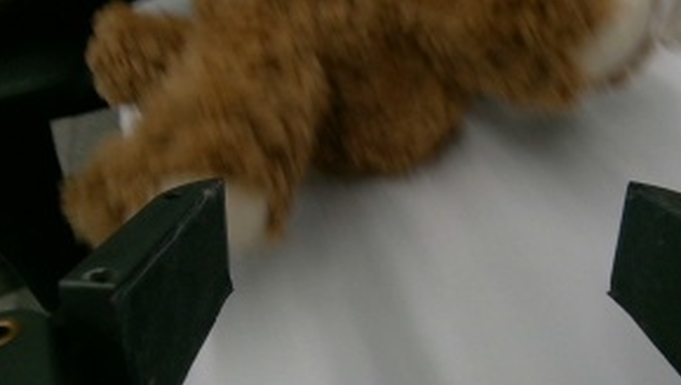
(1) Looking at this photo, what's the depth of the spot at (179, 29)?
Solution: Looking through the camera, the spot at (179, 29) is about 0.256 metres away.
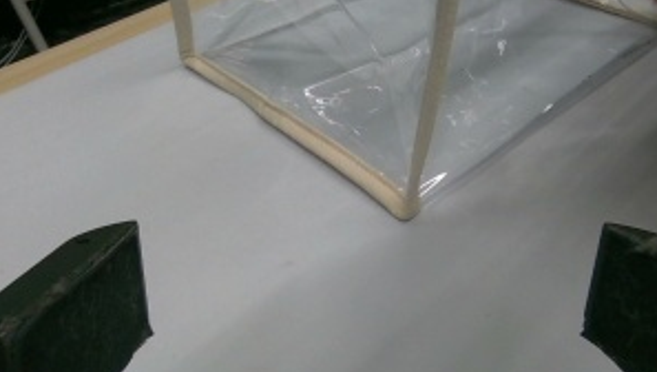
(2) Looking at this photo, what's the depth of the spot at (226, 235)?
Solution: Looking through the camera, the spot at (226, 235) is about 0.218 metres away.
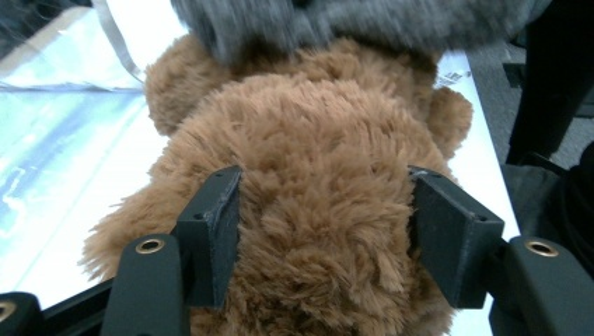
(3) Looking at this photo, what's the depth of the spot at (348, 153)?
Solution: Looking through the camera, the spot at (348, 153) is about 0.083 metres away.
